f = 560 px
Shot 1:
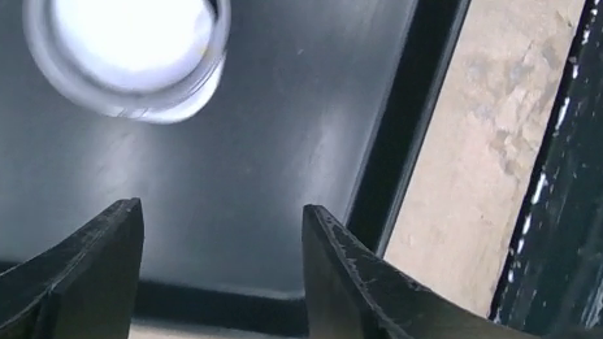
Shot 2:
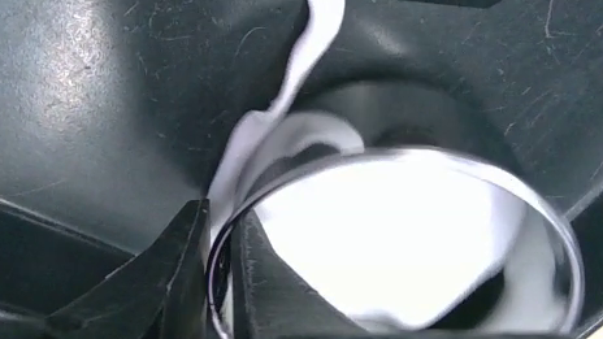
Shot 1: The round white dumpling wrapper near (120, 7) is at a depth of twenty-six centimetres.
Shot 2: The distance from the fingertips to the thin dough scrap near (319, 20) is six centimetres.
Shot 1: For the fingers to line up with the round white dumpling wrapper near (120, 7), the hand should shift five centimetres left.
